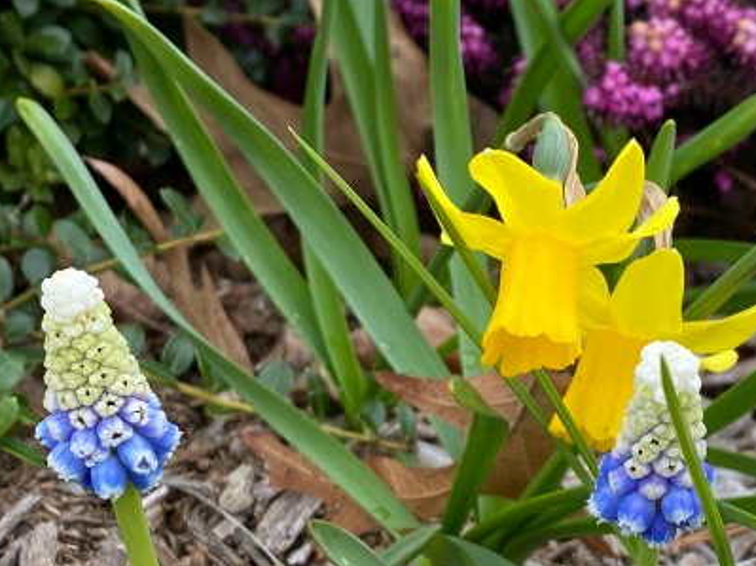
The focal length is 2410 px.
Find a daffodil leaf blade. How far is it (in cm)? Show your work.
Pixel: (213, 354)
Edges: (18, 106), (393, 529)
Apparent size = sqrt((393 - 18)^2 + (529 - 106)^2) = 565 px
True size ≈ 11.2 cm
Distance = focal length * true size / apparent size = 2410 * 11.2 / 565 = 47.8 cm
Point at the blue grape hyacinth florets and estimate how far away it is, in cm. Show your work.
Pixel: (97, 394)
Edges: (61, 269), (122, 493)
Apparent size = sqrt((122 - 61)^2 + (493 - 269)^2) = 232 px
True size ≈ 3.8 cm
Distance = focal length * true size / apparent size = 2410 * 3.8 / 232 = 39.5 cm
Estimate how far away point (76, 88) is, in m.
0.602
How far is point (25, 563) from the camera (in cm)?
51.1
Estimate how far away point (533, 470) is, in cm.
48.0
